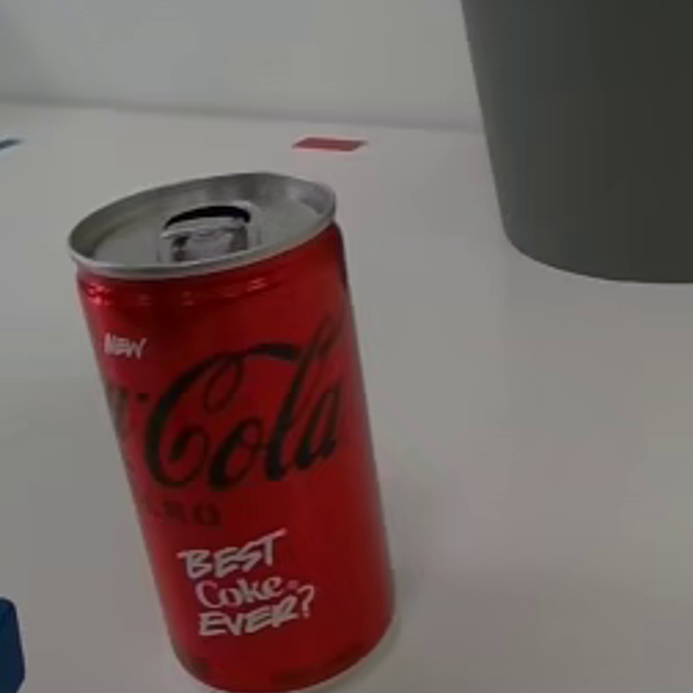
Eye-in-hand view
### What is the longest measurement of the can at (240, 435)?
10.8 centimetres

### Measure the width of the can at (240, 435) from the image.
4.9 centimetres

